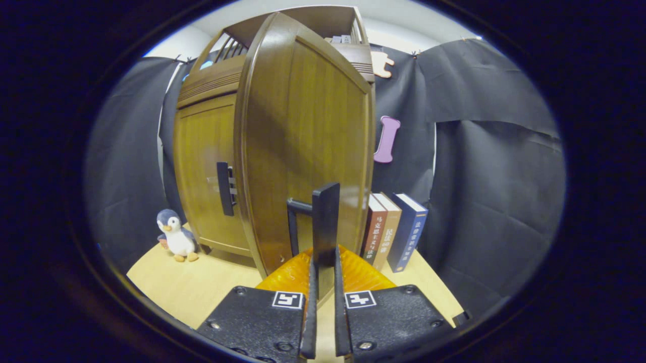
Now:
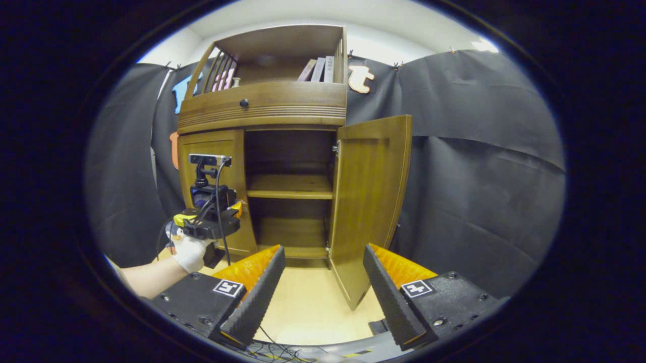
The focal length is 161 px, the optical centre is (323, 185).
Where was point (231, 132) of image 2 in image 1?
[231, 97]
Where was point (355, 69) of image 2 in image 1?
[374, 54]
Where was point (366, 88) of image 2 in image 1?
[387, 73]
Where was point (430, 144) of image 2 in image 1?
[463, 128]
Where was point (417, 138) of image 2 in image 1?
[448, 123]
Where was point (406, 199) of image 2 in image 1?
[438, 194]
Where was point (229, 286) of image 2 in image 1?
on the gripper
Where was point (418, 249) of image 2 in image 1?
[452, 251]
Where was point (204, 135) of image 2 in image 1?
[203, 105]
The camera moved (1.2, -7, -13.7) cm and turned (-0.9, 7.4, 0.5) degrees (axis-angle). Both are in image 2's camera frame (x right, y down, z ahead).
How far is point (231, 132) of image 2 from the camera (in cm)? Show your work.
Match in image 1: (231, 97)
Lens distortion: too large to triangulate
Depth ≈ 38.6 cm
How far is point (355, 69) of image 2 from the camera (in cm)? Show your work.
Match in image 1: (374, 54)
Lens distortion: too large to triangulate
Depth ≈ 83.5 cm
